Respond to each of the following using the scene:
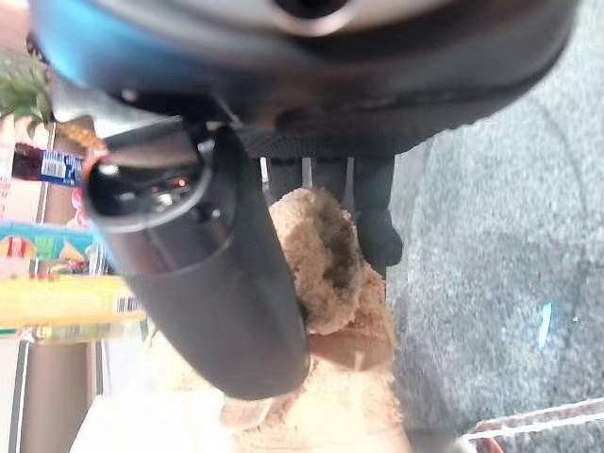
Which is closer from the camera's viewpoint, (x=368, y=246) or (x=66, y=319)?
(x=368, y=246)

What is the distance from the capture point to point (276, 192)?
4.85 inches

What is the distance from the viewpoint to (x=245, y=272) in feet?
0.209

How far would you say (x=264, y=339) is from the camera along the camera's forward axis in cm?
7.8

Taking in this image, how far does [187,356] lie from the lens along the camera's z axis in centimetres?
7.7

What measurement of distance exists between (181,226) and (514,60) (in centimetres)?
6.1

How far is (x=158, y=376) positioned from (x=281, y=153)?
0.115 meters

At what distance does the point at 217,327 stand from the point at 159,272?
2.1cm

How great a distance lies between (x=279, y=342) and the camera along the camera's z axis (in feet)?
0.268

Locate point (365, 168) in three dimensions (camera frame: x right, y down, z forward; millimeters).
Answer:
(26, -26, 112)

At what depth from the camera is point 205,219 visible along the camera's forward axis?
0.054 meters

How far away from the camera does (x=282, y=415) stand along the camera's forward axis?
12.4cm

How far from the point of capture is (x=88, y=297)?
36.7 centimetres

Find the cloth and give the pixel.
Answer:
(333, 282)

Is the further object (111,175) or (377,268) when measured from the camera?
(377,268)

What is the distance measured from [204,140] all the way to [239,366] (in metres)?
0.062

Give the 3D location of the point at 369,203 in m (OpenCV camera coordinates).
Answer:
(0.030, -0.013, 0.120)

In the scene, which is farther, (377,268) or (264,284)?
(377,268)
